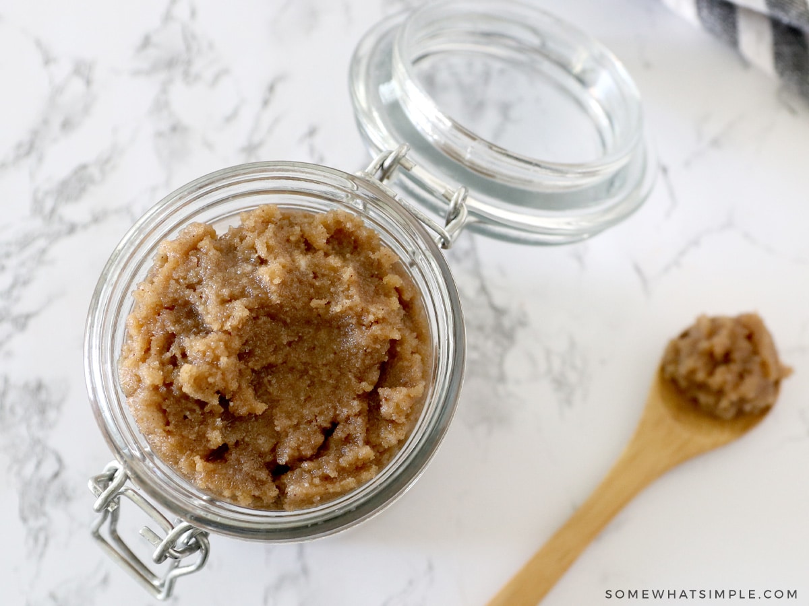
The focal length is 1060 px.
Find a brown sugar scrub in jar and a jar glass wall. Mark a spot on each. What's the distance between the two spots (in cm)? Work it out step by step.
Brown sugar scrub in jar: at (276, 355), depth ≈ 23.2 cm
Jar glass wall: at (221, 214), depth ≈ 25.6 cm
Difference across the image ≈ 3.7 cm
Depth difference = 25.6 − 23.2 = 2.4 cm
Straight-line distance = √(difference across the image² + depth difference²) = √(3.7² + 2.4²) = 4.4 cm
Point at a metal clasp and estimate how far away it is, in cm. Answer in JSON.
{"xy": [164, 545], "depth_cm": 23.5}
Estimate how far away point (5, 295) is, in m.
0.28
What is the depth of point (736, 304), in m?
0.31
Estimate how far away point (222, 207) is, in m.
0.26
